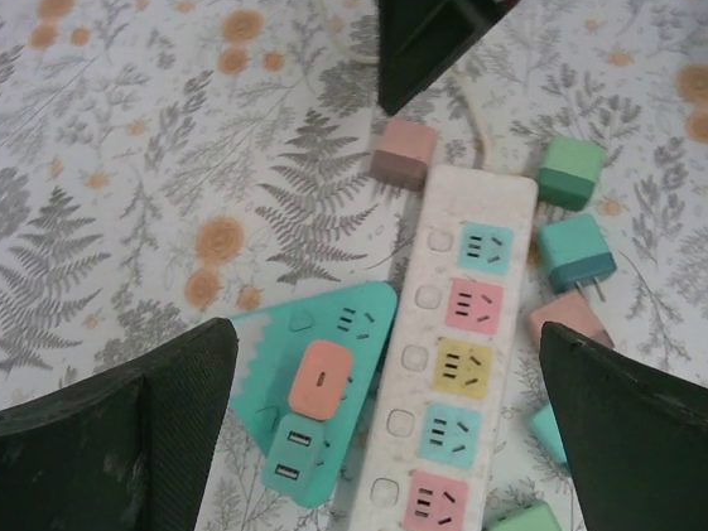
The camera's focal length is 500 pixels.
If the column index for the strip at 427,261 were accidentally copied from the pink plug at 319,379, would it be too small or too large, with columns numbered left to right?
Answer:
Too small
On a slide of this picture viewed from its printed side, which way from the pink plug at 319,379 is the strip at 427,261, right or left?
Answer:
Right
